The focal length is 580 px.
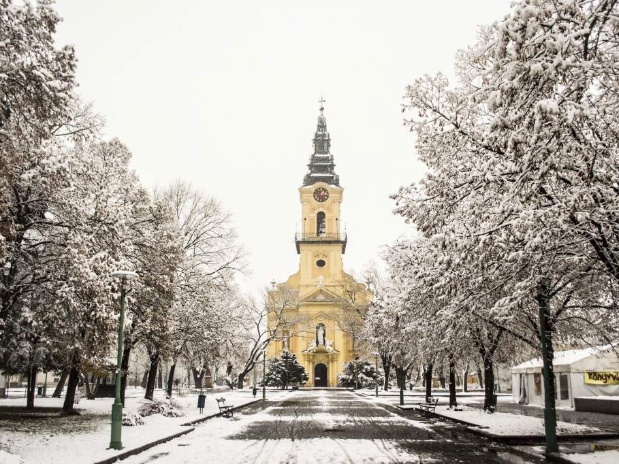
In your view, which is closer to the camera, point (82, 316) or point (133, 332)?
point (82, 316)

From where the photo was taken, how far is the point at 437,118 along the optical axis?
42.3 feet

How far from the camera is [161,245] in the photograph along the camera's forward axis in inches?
821

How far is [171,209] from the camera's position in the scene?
25.1 m

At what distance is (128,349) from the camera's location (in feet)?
85.5

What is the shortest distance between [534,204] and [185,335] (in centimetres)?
2361

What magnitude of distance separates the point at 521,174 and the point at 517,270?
4316 millimetres

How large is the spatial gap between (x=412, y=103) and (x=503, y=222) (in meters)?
3.94

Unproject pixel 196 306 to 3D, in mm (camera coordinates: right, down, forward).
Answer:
(-5820, 3842, 30237)

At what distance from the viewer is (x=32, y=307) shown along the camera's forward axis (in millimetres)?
21003

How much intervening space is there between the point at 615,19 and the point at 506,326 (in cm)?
1540

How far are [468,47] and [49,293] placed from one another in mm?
14223

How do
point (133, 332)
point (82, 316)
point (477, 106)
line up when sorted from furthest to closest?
point (133, 332) > point (82, 316) > point (477, 106)

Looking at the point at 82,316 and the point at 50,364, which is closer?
the point at 82,316

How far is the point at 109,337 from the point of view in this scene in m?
17.6

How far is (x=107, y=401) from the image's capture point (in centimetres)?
3815

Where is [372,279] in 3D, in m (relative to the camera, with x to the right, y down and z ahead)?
(4.70, 3.60, 43.77)

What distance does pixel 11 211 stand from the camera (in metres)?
16.7

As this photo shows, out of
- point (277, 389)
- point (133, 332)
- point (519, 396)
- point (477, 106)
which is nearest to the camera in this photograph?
point (477, 106)

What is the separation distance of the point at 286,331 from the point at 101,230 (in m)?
47.2

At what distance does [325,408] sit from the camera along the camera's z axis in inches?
1250

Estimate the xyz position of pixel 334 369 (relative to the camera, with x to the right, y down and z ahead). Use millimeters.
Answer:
(3122, 17503, 74210)

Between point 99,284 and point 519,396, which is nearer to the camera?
point 99,284
